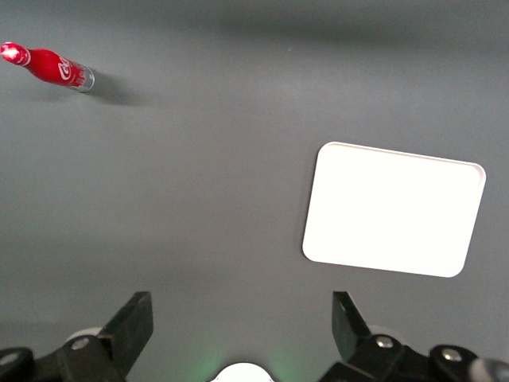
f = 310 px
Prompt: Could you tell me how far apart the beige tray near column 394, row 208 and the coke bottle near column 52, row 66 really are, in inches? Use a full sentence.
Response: Taking depth into account, the beige tray near column 394, row 208 and the coke bottle near column 52, row 66 are 27.4 inches apart.

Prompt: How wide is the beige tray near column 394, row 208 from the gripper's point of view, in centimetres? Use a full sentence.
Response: The width across the beige tray near column 394, row 208 works out to 26.4 centimetres.

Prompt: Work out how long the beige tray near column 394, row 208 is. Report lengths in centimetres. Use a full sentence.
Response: At full length, the beige tray near column 394, row 208 measures close to 37.9 centimetres.

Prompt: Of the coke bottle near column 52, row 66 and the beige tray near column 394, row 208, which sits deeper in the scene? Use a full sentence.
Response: For the coke bottle near column 52, row 66 versus the beige tray near column 394, row 208, the deeper object is the beige tray.

